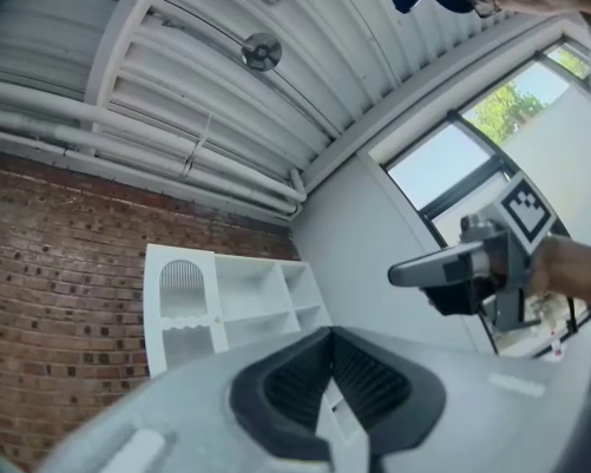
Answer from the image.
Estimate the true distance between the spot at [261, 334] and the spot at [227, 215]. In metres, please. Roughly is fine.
0.98

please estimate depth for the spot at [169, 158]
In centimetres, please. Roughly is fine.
99

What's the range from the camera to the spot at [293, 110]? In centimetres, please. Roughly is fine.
129

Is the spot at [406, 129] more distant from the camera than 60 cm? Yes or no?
Yes.

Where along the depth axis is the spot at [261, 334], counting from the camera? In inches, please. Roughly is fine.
39

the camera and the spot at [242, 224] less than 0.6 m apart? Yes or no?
No.

